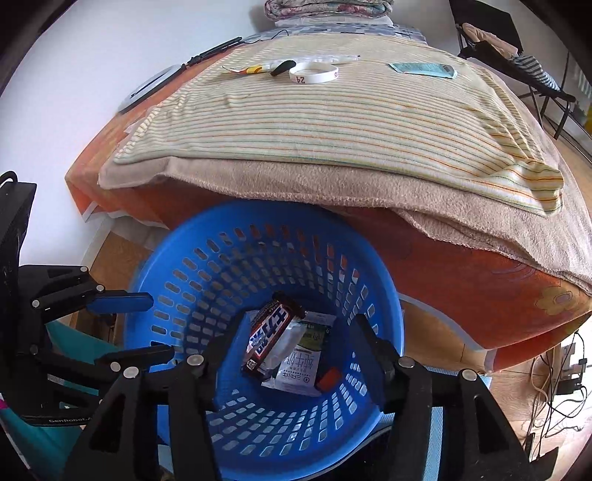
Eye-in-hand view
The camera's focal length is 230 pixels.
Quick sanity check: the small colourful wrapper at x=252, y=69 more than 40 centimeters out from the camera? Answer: No
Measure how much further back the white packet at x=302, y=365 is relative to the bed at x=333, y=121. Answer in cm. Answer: 17.4
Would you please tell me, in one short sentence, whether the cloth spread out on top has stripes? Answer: Yes, the cloth has stripes.
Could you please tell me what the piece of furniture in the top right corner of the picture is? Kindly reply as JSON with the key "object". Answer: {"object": "chair"}
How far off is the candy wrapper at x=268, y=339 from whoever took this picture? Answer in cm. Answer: 34.7
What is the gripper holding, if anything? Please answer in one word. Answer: Nothing
